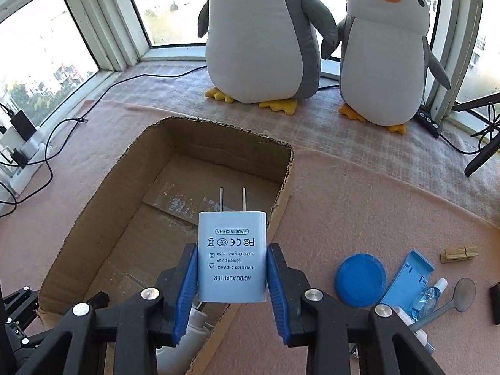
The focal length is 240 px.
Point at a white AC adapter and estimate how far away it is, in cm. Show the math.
Pixel: (232, 256)
Edge pixels: (198, 245), (266, 245)
Size in pixels = 266 − 198 = 68 px
Actual size ≈ 3.3 cm
Distance from the camera = focal length × actual size ÷ size in pixels = 240 × 3.3 ÷ 68 = 11.6 cm
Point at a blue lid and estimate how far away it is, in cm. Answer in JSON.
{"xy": [360, 279], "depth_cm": 17.1}
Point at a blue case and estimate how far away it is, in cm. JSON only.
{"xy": [407, 279], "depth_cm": 16.4}
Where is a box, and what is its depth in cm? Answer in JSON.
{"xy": [97, 199], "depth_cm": 21.5}
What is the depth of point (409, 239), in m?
0.188
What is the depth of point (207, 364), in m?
0.159
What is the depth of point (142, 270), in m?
0.221
